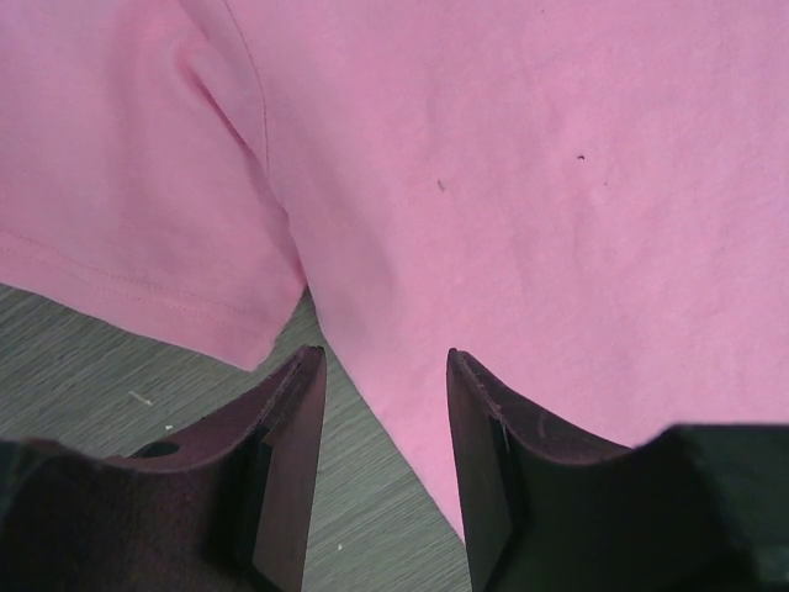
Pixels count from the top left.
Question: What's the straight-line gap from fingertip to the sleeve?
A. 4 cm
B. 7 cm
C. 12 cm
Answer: C

